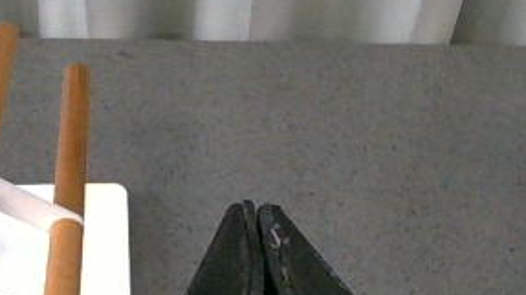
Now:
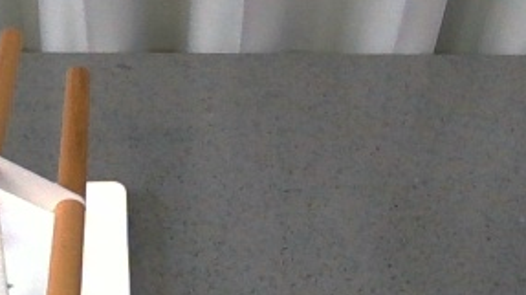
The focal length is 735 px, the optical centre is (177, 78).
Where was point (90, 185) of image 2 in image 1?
[89, 189]
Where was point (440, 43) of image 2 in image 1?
[458, 32]
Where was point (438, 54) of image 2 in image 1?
[456, 44]
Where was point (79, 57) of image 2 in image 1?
[79, 44]
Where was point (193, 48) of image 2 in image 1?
[199, 34]
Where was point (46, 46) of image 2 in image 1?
[45, 32]
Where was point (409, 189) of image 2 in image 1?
[427, 194]
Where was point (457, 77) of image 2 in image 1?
[476, 71]
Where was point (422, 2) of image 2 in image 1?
out of view
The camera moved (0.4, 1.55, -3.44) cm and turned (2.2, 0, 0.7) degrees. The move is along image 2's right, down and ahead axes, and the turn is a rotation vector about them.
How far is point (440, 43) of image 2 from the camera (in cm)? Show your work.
Same point in image 1: (458, 32)
Lens distortion: small
Without the rotation = (458, 32) rotated by (-2.2, 0, -0.7) degrees = (457, 57)
Disparity in x = 457 - 440 = 17 px
Pixels from centre = 457 - 177 = 280 px
Depth = (focal length * move right - pixels from centre * move ahead) / disparity = (735 * 0.4 - 280 * (-3.44)) / 17 = (294 - (-963.2)) / 17 = 1257.2 / 17 = 74.0 cm
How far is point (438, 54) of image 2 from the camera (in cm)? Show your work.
Same point in image 1: (456, 44)
Lens distortion: small
Without the rotation = (456, 44) rotated by (-2.2, 0, -0.7) degrees = (455, 69)
Disparity in x = 455 - 438 = 17 px
Pixels from centre = 455 - 177 = 278 px
Depth = (focal length * move right - pixels from centre * move ahead) / disparity = (735 * 0.4 - 278 * (-3.44)) / 17 = (294 - (-956.32)) / 17 = 1250.32 / 17 = 73.5 cm
